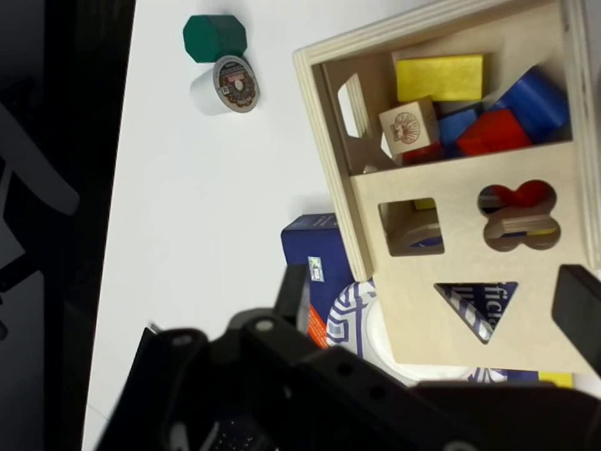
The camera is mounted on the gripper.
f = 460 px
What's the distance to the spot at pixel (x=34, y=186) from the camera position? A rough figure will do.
approx. 91cm
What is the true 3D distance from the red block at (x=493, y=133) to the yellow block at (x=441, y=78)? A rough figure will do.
approx. 6cm
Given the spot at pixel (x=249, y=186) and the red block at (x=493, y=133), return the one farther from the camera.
the spot at pixel (x=249, y=186)
